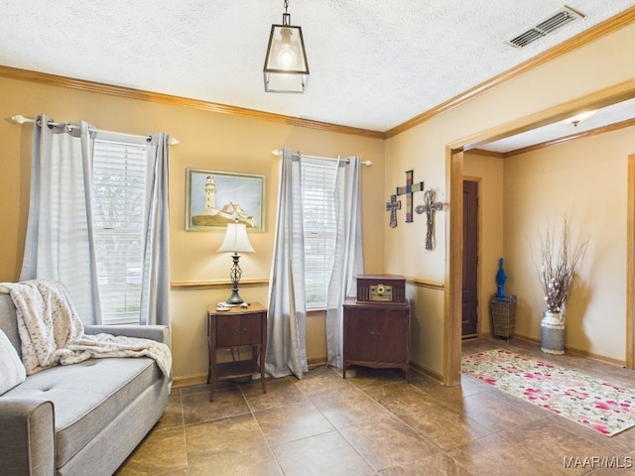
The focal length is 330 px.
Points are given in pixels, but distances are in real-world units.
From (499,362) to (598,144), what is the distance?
8.78ft

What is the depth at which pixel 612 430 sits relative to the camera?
225cm

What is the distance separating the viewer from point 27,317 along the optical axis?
6.68 ft

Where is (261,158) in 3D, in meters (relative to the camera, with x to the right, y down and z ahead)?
(-0.55, -0.78, 3.27)

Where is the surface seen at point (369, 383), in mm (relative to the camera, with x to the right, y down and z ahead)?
(475, 1325, 3035)

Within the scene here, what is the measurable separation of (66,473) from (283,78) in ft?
6.91

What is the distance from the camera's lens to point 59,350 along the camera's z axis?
6.84 feet

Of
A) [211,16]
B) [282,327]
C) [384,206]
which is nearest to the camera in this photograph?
[211,16]

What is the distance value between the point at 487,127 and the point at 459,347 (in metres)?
1.94

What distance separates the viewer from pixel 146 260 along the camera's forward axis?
2.75 metres

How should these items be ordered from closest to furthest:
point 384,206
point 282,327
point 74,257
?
point 74,257, point 282,327, point 384,206

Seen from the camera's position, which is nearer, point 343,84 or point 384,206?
point 343,84

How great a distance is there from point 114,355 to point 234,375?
0.95 metres

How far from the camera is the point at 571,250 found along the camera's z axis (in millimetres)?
3951

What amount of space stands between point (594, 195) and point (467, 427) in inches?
123

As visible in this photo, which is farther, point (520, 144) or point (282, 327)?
point (520, 144)

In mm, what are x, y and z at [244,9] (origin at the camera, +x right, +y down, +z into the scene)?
(-399, -1250, 1820)

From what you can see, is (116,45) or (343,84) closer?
(116,45)

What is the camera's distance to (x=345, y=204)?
3.52 metres

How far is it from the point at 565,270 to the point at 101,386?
15.3 feet

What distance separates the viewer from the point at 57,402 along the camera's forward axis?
5.24ft

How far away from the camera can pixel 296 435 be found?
2201 mm

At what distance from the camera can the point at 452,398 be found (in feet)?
9.07
